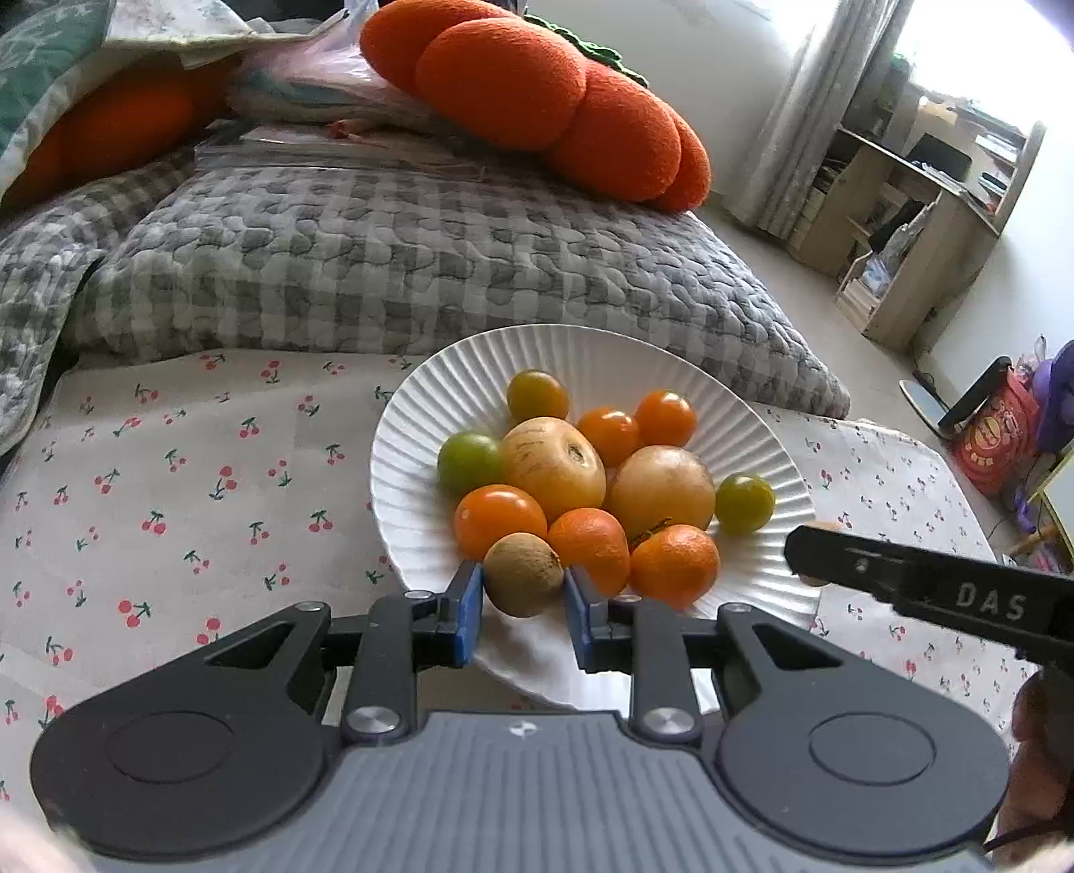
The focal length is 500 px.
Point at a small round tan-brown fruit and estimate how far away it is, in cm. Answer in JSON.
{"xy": [520, 571], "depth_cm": 14.3}
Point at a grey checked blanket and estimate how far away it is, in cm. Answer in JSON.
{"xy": [397, 258], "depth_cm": 27.1}
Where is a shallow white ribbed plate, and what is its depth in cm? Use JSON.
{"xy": [456, 392], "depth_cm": 23.7}
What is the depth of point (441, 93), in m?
0.29
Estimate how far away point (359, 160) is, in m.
0.34
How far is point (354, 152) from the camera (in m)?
0.34
